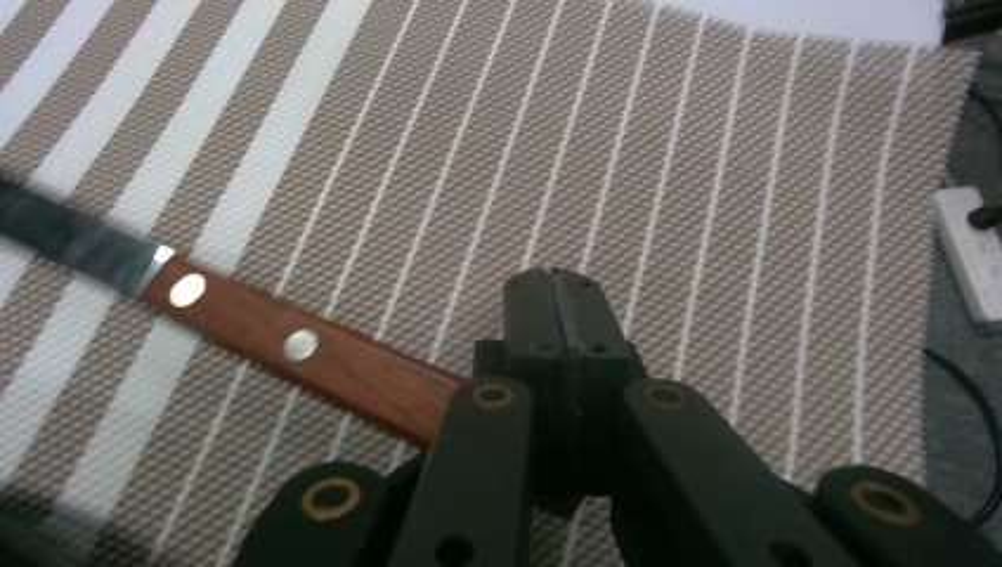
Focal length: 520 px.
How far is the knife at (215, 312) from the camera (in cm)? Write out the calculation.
Actual size ≈ 1.2 cm
Endpoints: (205, 334), (232, 279)
Apparent size = √((232 - 205)² + (334 - 279)²) = 61 px
Distance from the camera = focal length · actual size / apparent size = 520 · 1.2 / 61 = 10.2 cm
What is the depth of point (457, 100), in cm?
13.2
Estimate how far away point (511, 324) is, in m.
0.08
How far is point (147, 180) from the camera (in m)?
0.12
